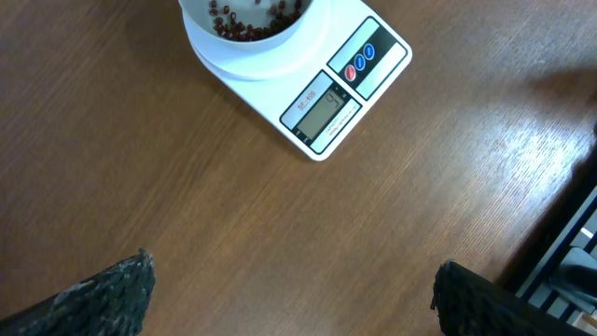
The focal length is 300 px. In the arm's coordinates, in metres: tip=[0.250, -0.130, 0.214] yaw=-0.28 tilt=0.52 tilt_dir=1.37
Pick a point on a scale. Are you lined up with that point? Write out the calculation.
Scale: at (326, 103)
Where the gripper would land: (307, 214)
Offset right in the image: about 0.018 m
Offset up in the image: about 0.112 m
Image right, in the arm's axes = (cos(yaw), sin(yaw)) = (cos(-0.28), sin(-0.28)) = (0.961, -0.276)
Image up, in the arm's axes = (-sin(yaw), cos(yaw)) = (0.276, 0.961)
Move = offset right * image right + offset up * image up = 0.018 * (0.961, -0.276) + 0.112 * (0.276, 0.961) = (0.048, 0.103) m
Target = tip + move = (0.250, -0.130) + (0.048, 0.103) = (0.298, -0.027) m
Distance to move = sqrt(0.048^2 + 0.103^2) = 0.114 m
Lined up (within 0.02 m)? 0.114 >= 0.02, so no
